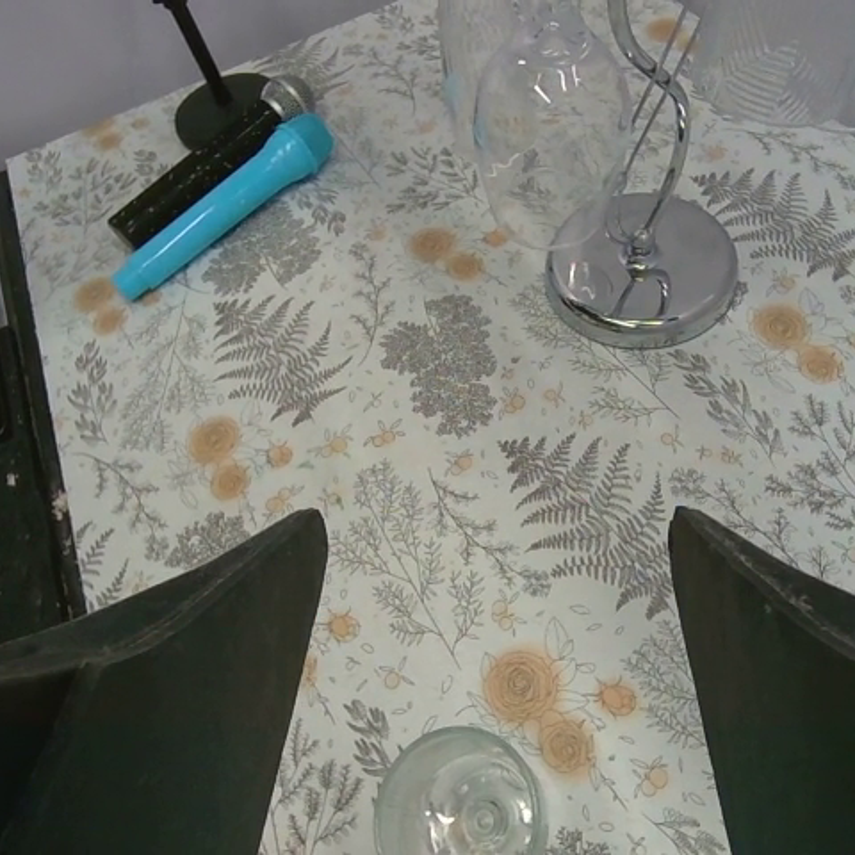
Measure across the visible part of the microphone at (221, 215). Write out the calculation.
Physical span: about 23.4 cm
Opposite edges: (127, 298), (325, 124)
Span in the image = sqrt((325 - 127)^2 + (298 - 124)^2) = 264 px
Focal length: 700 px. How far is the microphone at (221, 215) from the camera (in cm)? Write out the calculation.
Distance = focal length * physical span / span in the image = 700 * 23.4 / 264 = 62.0 cm
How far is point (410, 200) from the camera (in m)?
0.62
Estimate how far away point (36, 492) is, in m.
0.52
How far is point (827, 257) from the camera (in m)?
0.54
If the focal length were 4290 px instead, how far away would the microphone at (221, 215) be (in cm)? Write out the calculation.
Distance = focal length * physical span / span in the image = 4290 * 23.4 / 264 = 380.2 cm
